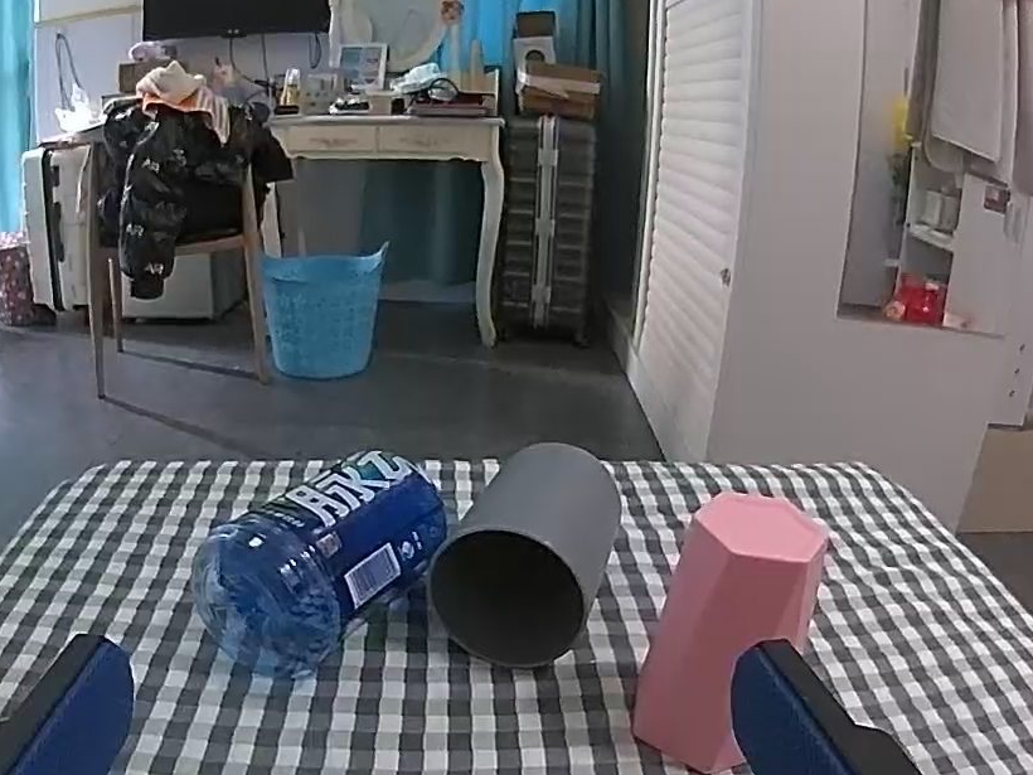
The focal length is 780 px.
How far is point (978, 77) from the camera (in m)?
0.94
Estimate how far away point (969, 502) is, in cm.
134.4
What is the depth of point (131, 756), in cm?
26.9
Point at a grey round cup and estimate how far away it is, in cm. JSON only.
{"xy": [518, 576], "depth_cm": 37.3}
